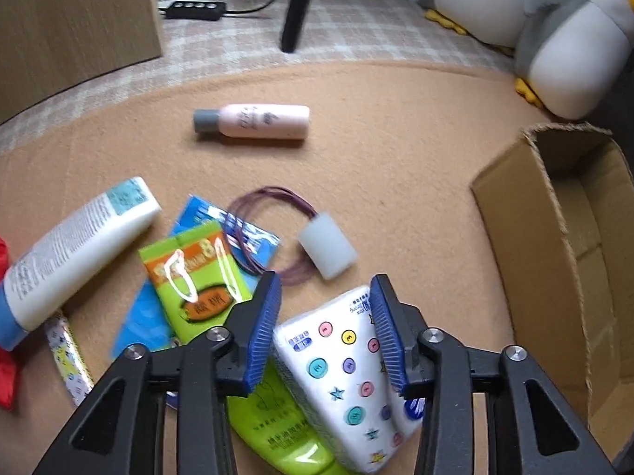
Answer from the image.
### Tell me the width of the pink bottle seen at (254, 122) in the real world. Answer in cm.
2.2 centimeters

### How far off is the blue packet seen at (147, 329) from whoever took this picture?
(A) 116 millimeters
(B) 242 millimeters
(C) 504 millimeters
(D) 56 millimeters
(A)

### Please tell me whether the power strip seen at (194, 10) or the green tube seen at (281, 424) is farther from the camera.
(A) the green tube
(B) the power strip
(B)

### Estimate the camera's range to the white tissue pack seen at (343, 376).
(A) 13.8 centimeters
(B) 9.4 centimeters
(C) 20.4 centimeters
(B)

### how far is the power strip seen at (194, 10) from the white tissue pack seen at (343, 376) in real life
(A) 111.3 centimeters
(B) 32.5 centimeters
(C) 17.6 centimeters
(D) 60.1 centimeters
(B)

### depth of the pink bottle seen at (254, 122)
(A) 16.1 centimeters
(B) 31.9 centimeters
(A)

